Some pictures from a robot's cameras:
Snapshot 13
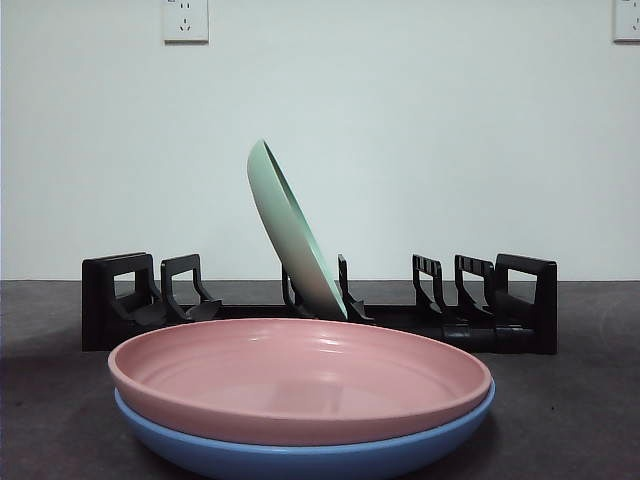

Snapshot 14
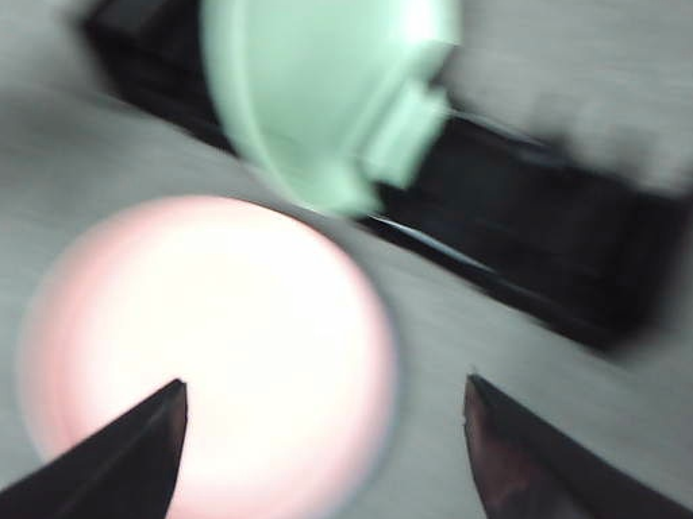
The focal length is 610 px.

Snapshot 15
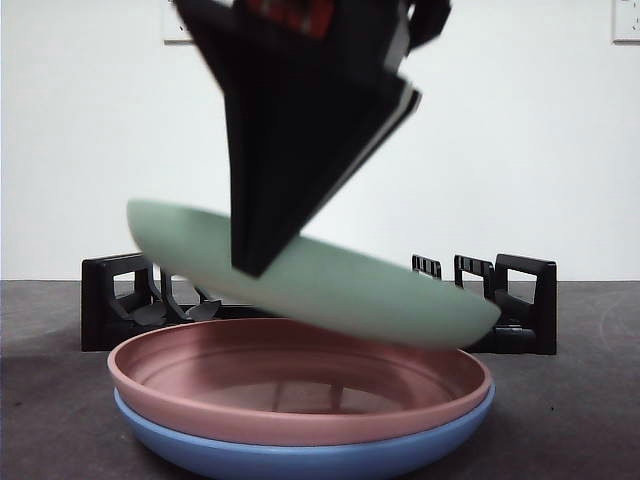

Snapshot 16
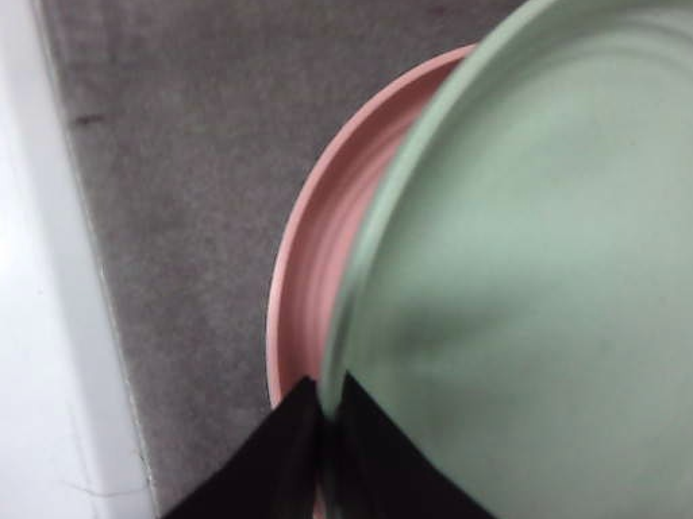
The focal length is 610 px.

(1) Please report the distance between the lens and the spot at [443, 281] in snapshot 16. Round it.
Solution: Roughly 0.14 meters.
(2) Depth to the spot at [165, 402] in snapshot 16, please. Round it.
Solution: I'd say 0.20 meters.
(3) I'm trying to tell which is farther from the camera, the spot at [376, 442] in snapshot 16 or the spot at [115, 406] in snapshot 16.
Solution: Looks like the spot at [115, 406] in snapshot 16.
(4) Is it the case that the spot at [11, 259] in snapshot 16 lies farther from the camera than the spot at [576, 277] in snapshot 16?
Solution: Yes.
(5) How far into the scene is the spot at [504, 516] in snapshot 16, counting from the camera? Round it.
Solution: The spot at [504, 516] in snapshot 16 sits about 0.17 meters away.
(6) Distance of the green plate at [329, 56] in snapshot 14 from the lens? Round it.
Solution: 0.37 meters from the camera.
